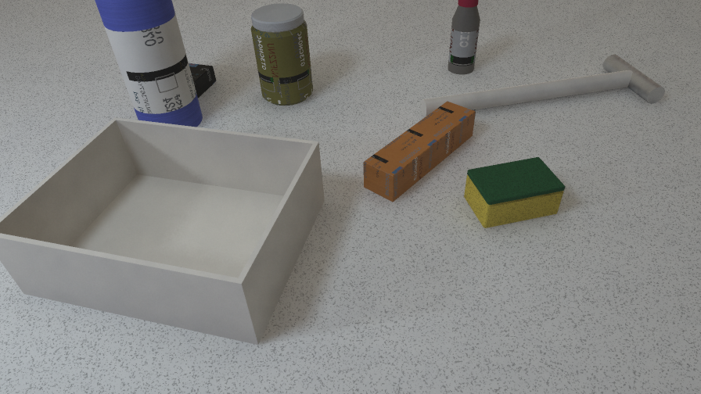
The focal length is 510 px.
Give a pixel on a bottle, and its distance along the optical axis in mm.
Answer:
(464,37), 786 mm

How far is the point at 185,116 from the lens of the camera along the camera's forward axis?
2.331ft

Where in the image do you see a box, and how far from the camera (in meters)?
(418, 151), 0.602 meters

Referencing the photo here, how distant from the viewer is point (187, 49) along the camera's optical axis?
3.094 feet

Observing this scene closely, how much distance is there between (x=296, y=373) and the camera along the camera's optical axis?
432 millimetres

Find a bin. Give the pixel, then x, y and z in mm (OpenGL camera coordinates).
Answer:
[169,221], at (-206, -28, -579)

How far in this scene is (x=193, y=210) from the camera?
0.592 m

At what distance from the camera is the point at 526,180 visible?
1.808 ft

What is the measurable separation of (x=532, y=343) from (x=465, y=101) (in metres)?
0.383

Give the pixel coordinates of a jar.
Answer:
(282, 53)

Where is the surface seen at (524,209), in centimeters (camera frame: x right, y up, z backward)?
(18.8, -1.4, -54.8)

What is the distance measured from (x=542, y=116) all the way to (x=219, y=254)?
18.99 inches

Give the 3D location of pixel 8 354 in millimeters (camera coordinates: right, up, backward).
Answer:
(-307, -142, -457)

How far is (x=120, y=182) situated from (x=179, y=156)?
8.3 cm

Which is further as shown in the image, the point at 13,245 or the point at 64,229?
the point at 64,229

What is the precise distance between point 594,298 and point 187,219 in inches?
17.11

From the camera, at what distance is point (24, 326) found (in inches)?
18.90

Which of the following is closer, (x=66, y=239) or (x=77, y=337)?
(x=77, y=337)

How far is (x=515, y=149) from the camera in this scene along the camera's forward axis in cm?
66.3

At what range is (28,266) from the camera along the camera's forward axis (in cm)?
47.2

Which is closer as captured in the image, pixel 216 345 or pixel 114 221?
pixel 216 345
